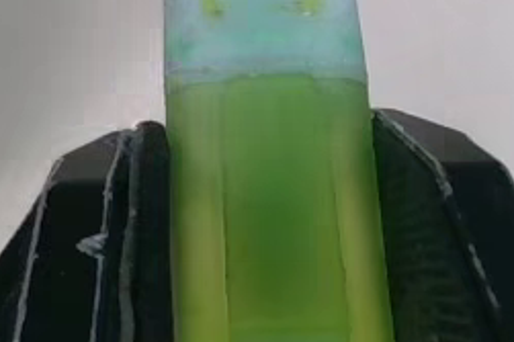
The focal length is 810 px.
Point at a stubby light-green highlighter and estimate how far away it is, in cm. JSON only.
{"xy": [279, 275], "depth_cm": 8.1}
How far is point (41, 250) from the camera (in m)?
0.067
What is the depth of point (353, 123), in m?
0.088
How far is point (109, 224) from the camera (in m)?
0.071
